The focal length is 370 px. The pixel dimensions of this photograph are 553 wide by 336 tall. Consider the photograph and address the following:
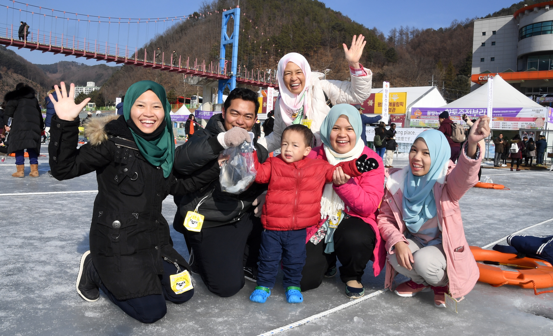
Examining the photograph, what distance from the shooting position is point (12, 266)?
238 cm

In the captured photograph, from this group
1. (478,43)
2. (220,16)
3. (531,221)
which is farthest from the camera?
(220,16)

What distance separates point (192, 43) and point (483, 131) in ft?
224

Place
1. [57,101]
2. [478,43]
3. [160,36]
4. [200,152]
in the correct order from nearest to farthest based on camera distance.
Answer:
[57,101]
[200,152]
[478,43]
[160,36]

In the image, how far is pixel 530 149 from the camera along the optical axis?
14.0m

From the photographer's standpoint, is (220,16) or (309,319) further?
(220,16)

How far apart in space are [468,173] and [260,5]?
249 ft

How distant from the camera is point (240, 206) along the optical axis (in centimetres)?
234

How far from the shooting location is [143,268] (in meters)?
1.90

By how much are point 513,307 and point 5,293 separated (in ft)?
9.30

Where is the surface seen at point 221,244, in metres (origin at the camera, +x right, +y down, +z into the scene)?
(-0.34, 0.47, 2.30)

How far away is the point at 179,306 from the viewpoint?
79.7 inches

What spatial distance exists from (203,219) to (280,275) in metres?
0.70

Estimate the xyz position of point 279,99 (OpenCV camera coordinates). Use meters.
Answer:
(0.02, -0.55, 2.96)

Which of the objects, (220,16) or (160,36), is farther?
(160,36)

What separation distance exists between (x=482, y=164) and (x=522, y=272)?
46.6 ft

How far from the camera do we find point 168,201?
4.77 meters

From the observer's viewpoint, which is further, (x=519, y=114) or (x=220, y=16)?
(x=220, y=16)

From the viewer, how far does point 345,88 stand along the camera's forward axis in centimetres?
290

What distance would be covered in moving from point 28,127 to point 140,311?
16.3ft

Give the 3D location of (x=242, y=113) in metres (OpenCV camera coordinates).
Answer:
(-0.22, -0.34, 2.33)

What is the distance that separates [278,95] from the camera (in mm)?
3031

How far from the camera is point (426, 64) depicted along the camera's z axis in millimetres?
66312
